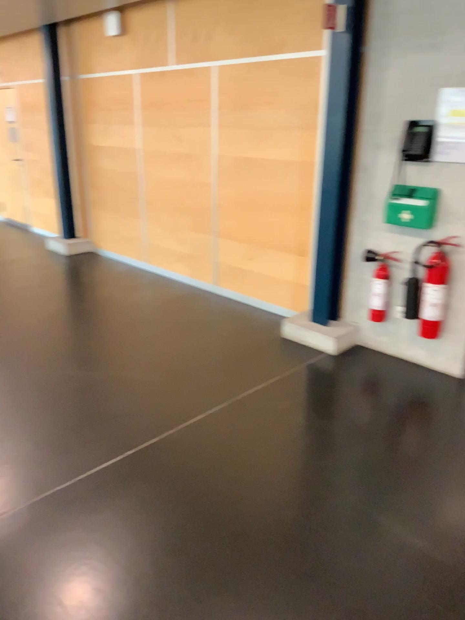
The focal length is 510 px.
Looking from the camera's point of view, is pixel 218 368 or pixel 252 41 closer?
pixel 218 368

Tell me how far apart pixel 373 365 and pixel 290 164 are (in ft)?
5.62

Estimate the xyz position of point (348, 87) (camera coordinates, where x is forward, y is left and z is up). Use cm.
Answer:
(343, -78, 145)

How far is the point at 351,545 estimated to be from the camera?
6.74ft

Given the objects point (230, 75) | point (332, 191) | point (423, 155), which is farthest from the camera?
point (230, 75)

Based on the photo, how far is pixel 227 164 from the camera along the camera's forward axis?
4574 millimetres

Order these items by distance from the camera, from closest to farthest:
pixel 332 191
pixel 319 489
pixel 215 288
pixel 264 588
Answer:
1. pixel 264 588
2. pixel 319 489
3. pixel 332 191
4. pixel 215 288

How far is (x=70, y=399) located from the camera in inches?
122

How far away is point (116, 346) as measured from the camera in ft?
12.6

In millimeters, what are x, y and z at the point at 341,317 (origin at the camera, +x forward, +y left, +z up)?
(3906, -839, -107)

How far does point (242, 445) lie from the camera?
8.82 ft

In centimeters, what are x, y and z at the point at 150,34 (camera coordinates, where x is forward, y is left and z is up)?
(475, 76, 250)

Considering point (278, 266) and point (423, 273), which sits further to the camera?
point (278, 266)

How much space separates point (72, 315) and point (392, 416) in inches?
110

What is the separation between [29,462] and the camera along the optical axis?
2.52m

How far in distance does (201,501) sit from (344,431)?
3.09 ft

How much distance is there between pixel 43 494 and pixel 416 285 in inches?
103

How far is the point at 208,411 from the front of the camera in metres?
3.00

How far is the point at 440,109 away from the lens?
3109 mm

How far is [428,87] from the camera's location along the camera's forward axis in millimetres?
3152

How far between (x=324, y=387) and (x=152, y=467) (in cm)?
129

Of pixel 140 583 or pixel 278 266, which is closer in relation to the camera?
pixel 140 583

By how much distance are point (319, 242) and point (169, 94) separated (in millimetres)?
2165
